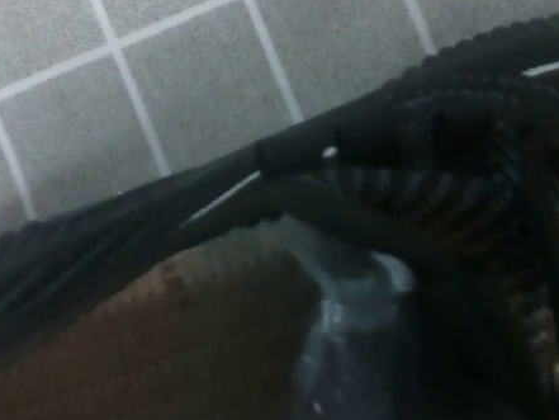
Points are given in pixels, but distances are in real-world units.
Q: distance between the spot at column 23, row 166 and the spot at column 539, row 0? A rough figure will do. ~0.15 m
What's the distance to the spot at column 23, row 166 from the camera position? A rough figure will do. ~0.21 m
Give me the depth of the spot at column 539, row 0. A rough figure will do. ~0.20 m
Camera-to-spot at column 212, row 141 range? A rough figure will do. ~0.21 m
Depth reading at the spot at column 56, row 206? A rough figure will do. ~0.21 m
